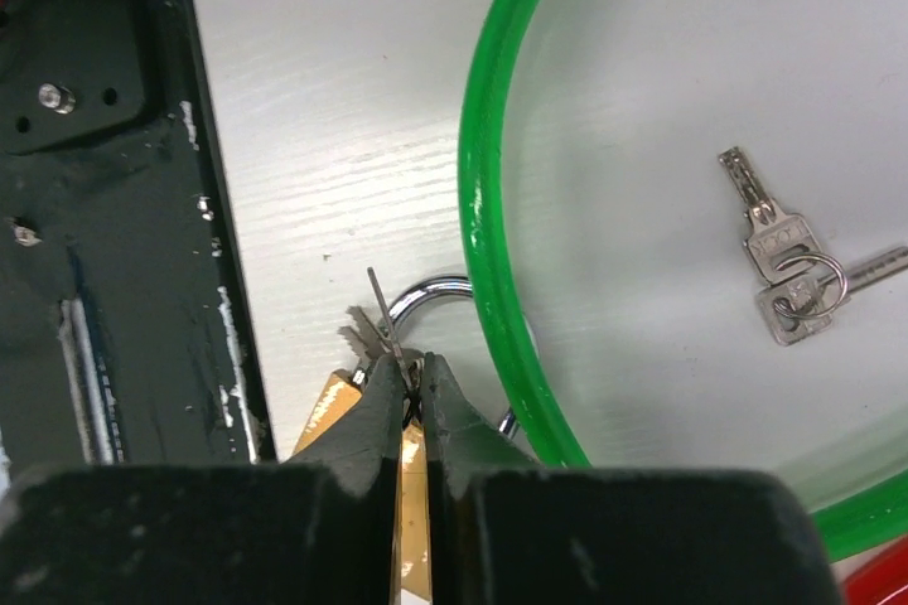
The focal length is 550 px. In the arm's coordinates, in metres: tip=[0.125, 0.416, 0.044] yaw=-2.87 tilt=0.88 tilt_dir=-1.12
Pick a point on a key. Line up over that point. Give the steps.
Key: pixel (782, 238)
Where the gripper would land: (437, 352)
Offset right in the picture: about 0.101 m
Offset up in the picture: about 0.035 m
Picture right, in the arm's axes = (cos(yaw), sin(yaw)) = (cos(-2.87), sin(-2.87)) = (-0.963, -0.268)
Picture up, in the arm's axes = (-sin(yaw), cos(yaw)) = (0.268, -0.963)
Move = offset right * picture right + offset up * picture up = 0.101 * (-0.963, -0.268) + 0.035 * (0.268, -0.963) = (-0.088, -0.061) m
Goal = tip + move = (0.125, 0.416) + (-0.088, -0.061) = (0.037, 0.355) m
Length of the move = sqrt((-0.088)^2 + (-0.061)^2) = 0.107 m
Lined up before moving (within 0.02 m)? 0.107 >= 0.02, so no
